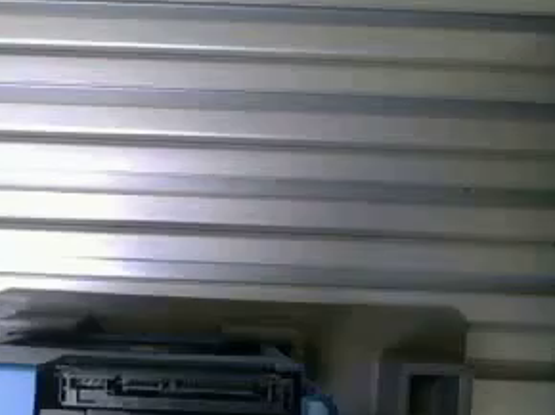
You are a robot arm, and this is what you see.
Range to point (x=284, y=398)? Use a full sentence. In this image, the depth of point (x=284, y=398) is roughly 20 cm.
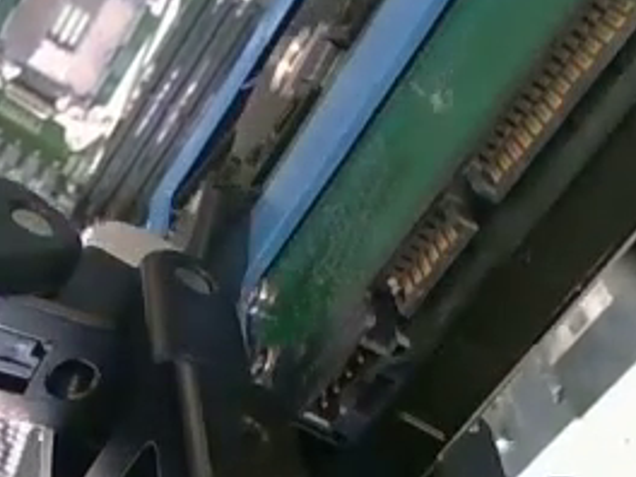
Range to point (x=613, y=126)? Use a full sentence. In this image, the depth of point (x=613, y=126) is roughly 10 cm.
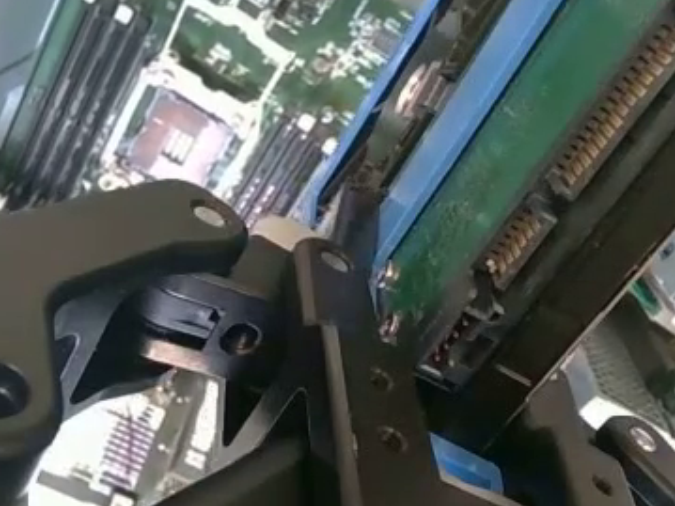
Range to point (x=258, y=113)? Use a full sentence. In this image, the depth of point (x=258, y=113) is roughly 47 cm.
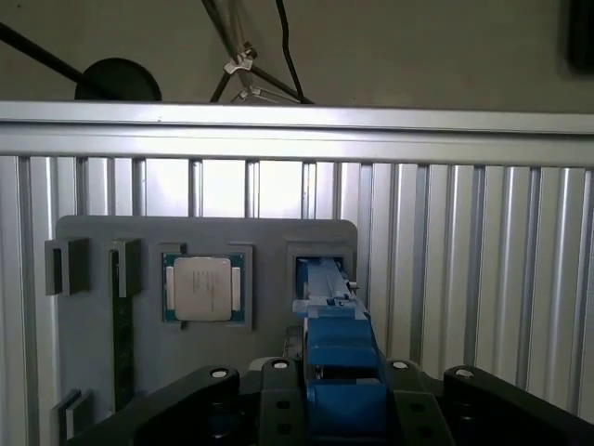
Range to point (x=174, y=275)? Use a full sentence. In this image, the depth of point (x=174, y=275) is roughly 24 cm.
